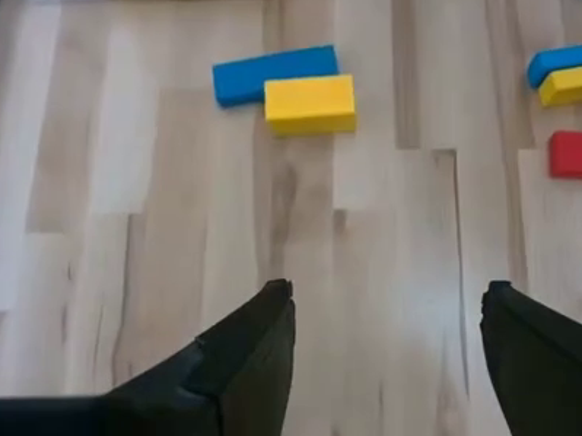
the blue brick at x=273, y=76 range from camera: 13.6 inches
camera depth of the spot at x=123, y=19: 15.4 inches
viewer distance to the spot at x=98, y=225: 13.8 inches
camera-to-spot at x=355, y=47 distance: 14.1 inches
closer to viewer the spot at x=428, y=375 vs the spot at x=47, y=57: The spot at x=428, y=375
